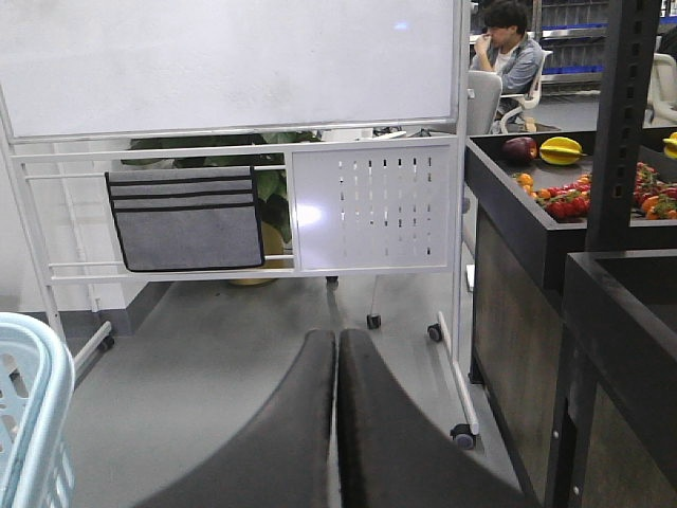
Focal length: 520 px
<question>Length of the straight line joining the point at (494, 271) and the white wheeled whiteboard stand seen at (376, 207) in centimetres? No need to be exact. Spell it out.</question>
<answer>Thirty-five centimetres</answer>
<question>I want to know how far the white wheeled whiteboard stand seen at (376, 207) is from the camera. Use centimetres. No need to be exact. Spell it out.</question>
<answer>One hundred forty-three centimetres</answer>
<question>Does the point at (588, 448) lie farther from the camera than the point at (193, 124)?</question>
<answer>No</answer>
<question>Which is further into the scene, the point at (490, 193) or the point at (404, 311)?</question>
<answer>The point at (404, 311)</answer>
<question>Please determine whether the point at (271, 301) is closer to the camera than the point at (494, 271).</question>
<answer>No</answer>
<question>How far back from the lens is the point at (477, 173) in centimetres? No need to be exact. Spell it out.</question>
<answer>One hundred twenty-five centimetres</answer>
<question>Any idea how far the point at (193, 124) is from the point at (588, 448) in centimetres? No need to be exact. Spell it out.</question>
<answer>One hundred fourteen centimetres</answer>
